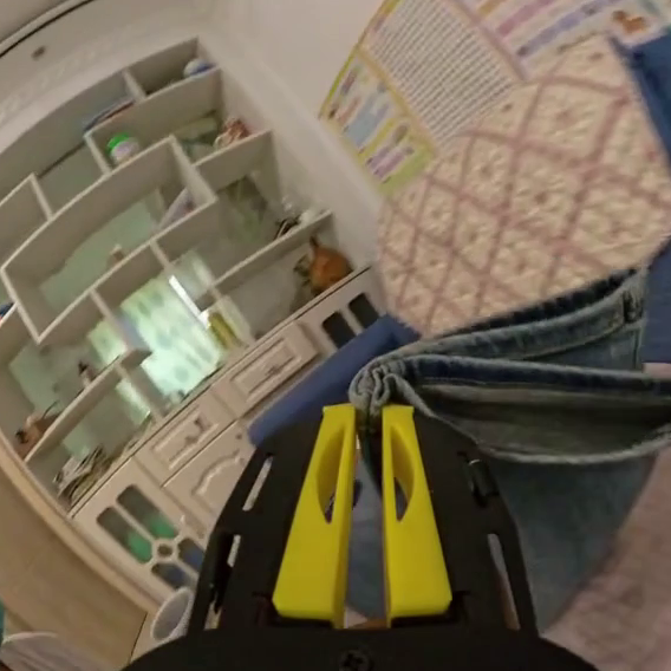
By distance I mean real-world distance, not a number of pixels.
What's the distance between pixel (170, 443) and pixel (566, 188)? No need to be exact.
1.7 m.

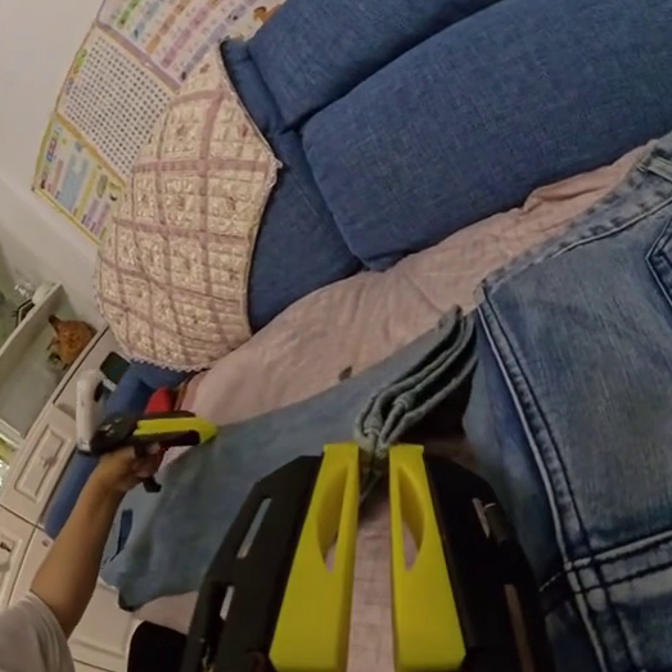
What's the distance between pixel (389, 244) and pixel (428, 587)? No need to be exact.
0.6 m.

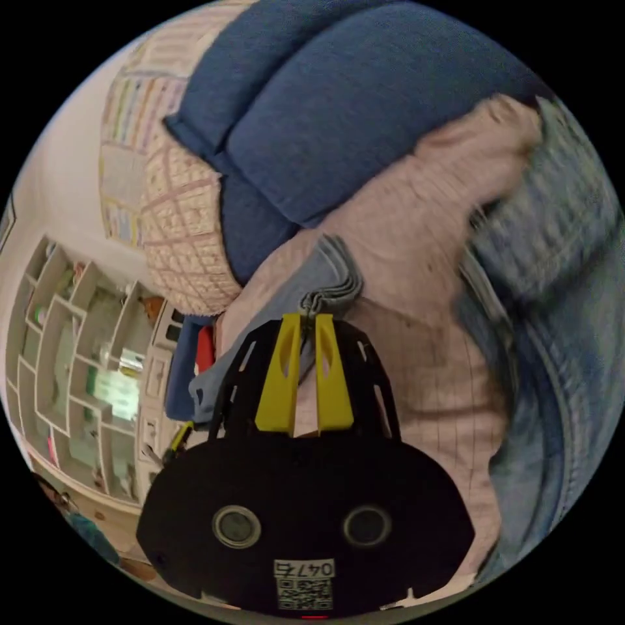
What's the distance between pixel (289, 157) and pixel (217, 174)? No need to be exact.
0.2 m.

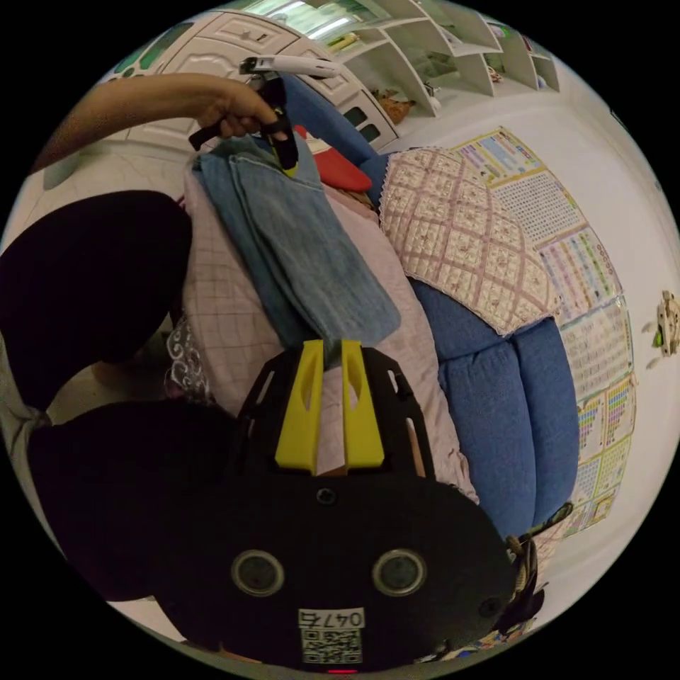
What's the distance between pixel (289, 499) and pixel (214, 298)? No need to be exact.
0.2 m.

